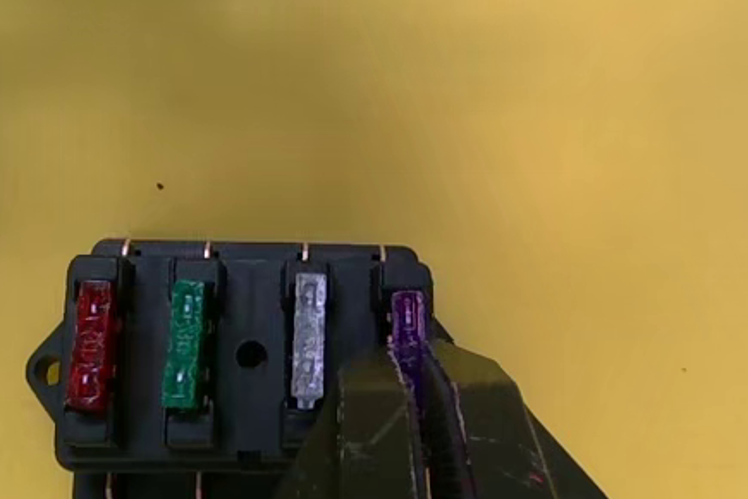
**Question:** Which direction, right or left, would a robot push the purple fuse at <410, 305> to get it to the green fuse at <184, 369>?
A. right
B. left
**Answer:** B

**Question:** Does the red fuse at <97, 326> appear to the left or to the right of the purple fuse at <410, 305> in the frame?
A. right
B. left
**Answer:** B

